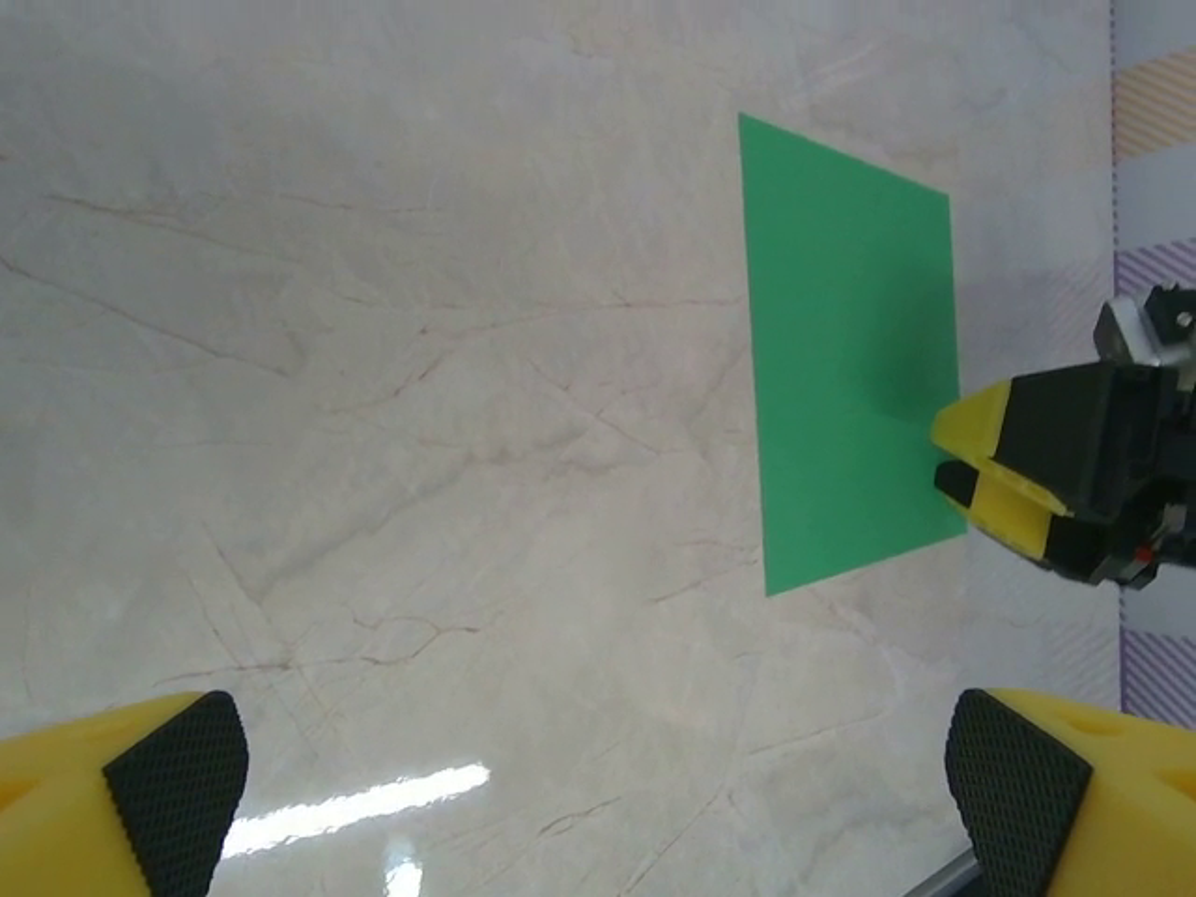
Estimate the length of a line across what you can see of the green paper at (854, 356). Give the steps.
Physical size ≈ 18.8 cm
Edges: (843, 156), (866, 562)
Size in the image = sqrt((866 - 843)^2 + (562 - 156)^2) = 407 px
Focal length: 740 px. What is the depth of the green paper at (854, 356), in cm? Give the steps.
Depth = focal length * physical size / size in the image = 740 * 18.8 / 407 = 34.2 cm
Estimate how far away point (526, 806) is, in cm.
21.1
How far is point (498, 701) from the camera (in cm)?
20.6
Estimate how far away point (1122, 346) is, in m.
0.334
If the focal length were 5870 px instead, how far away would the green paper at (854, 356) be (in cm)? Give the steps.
Depth = focal length * physical size / size in the image = 5870 * 18.8 / 407 = 271.1 cm
